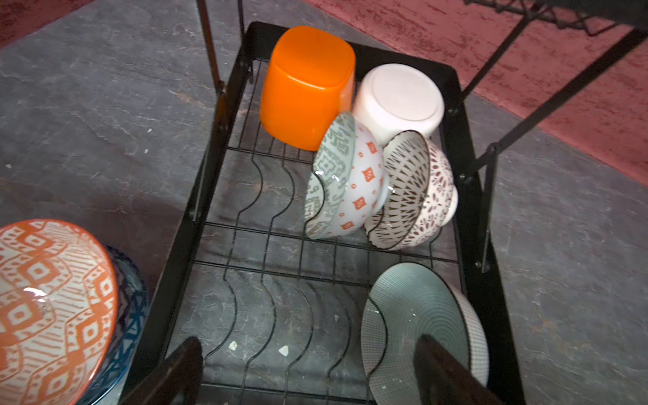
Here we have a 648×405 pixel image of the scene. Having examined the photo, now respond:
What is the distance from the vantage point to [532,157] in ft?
1.38

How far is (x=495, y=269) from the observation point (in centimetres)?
25.0

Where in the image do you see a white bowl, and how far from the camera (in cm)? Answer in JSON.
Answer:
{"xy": [399, 98], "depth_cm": 30.4}

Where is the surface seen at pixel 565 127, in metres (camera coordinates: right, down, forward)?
(0.404, -0.119, 0.466)

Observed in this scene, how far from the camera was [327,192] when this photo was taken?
0.30m

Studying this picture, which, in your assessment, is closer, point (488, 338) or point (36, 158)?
point (488, 338)

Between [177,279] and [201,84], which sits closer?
[177,279]

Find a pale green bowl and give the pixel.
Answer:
(418, 331)

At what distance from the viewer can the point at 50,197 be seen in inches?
9.95

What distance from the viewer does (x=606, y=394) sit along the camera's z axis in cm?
29.2

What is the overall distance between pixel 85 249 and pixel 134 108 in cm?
22.6

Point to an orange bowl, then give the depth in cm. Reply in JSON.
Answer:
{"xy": [304, 87], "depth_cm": 25.4}

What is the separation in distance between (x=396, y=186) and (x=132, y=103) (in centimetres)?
35.2

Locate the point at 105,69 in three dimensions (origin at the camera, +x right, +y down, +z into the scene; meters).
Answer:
(-0.301, -0.171, 0.333)

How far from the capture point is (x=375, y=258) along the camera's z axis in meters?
0.30

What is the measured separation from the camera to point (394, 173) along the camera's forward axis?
0.31 meters

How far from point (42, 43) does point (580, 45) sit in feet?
2.44

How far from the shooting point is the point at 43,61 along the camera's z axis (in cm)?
31.8

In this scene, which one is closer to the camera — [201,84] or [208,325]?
[208,325]

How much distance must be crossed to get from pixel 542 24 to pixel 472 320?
423 mm
